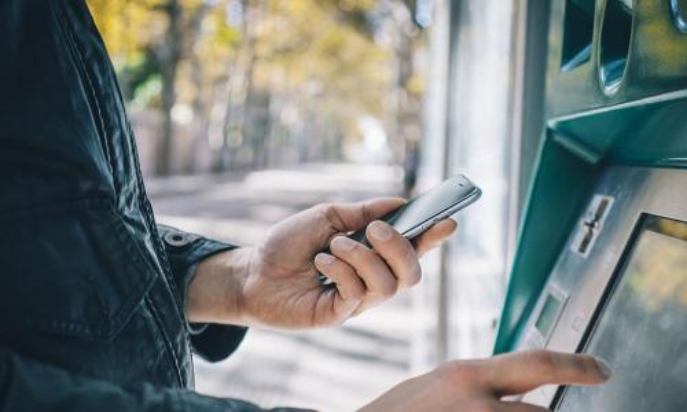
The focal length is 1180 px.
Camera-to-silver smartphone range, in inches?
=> 34 inches
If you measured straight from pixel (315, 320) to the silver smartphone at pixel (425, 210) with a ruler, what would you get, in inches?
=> 6 inches
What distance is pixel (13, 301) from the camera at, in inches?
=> 28 inches
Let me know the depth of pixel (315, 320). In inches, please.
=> 38 inches
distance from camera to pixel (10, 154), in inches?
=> 29 inches
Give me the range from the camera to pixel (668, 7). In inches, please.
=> 26 inches
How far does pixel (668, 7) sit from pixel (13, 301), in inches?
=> 17 inches
